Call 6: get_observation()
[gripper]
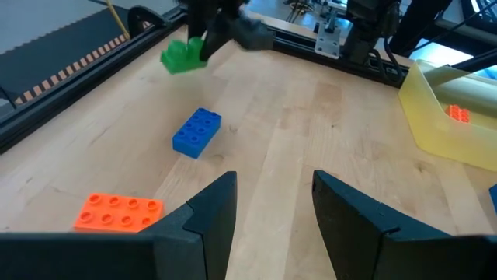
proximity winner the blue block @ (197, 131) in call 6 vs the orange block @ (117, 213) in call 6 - the orange block
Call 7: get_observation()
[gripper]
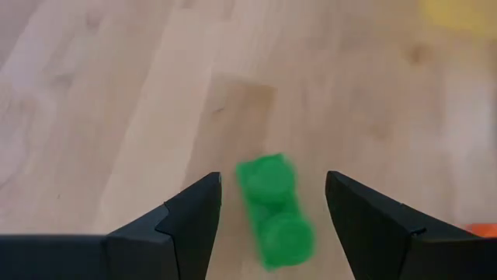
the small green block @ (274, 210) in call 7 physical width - 2.9 centimeters
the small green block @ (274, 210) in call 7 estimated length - 5.9 centimeters
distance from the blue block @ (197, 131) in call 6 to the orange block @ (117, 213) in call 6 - 11.9 centimeters
